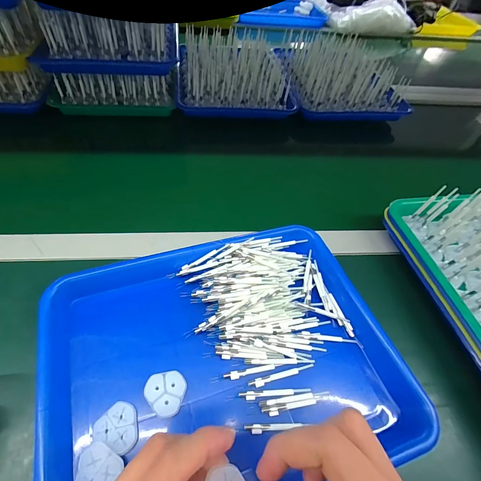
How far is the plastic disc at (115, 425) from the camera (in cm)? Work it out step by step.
Edge pixels: (120, 401), (120, 456)
True size ≈ 4.8 cm
Apparent size = 456 − 401 = 55 px
Focal length ≈ 280 px
Distance = focal length × true size ÷ apparent size = 280 × 4.8 ÷ 55 = 24.4 cm
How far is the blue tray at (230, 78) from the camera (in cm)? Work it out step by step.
Edge pixels: (175, 96), (295, 96)
True size ≈ 26.5 cm
Apparent size = 295 − 175 = 120 px
Distance = focal length × true size ÷ apparent size = 280 × 26.5 ÷ 120 = 61.8 cm
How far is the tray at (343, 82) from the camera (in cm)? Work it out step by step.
Edge pixels: (290, 79), (409, 79)
True size ≈ 27.3 cm
Apparent size = 409 − 290 = 119 px
Distance = focal length × true size ÷ apparent size = 280 × 27.3 ÷ 119 = 64.2 cm
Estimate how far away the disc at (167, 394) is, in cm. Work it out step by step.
Edge pixels: (165, 372), (165, 418)
True size ≈ 4.3 cm
Apparent size = 418 − 372 = 46 px
Distance = focal length × true size ÷ apparent size = 280 × 4.3 ÷ 46 = 26.2 cm
